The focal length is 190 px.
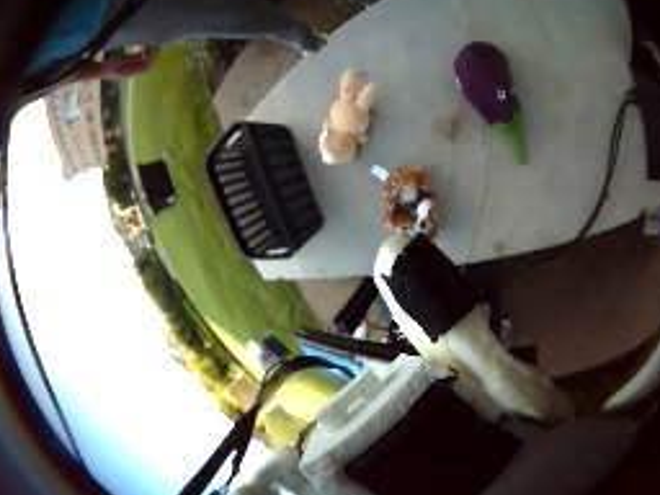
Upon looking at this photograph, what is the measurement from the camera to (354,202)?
46.7 cm

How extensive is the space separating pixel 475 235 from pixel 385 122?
30.0 cm

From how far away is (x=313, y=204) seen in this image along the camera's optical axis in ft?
1.71

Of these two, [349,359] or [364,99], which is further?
[349,359]

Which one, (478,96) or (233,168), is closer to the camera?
(478,96)

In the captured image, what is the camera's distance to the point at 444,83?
0.23 meters

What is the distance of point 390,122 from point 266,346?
1.72 m

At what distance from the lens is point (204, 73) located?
1.21m

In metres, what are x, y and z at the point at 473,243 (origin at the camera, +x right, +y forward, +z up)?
(0.303, 0.353, 0.001)

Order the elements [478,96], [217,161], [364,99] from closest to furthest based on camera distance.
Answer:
1. [478,96]
2. [364,99]
3. [217,161]

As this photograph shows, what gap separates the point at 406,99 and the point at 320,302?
176.5 centimetres

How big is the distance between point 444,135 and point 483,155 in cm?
8.1

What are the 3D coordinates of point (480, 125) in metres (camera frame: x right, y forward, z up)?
(0.260, 0.235, 0.206)

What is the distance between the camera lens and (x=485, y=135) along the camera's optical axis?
23.9cm

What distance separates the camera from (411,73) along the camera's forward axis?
24.9 cm

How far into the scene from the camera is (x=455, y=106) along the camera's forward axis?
0.798ft

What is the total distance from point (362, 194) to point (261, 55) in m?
1.26

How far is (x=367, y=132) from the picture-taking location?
357 millimetres

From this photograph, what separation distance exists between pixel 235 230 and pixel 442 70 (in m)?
0.69

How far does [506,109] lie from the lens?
0.526 feet

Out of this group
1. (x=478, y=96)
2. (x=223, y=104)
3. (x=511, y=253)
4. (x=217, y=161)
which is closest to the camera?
(x=478, y=96)

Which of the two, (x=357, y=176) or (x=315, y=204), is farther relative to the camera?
(x=315, y=204)

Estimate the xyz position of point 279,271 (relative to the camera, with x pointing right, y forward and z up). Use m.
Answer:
(-0.223, 0.863, -0.111)
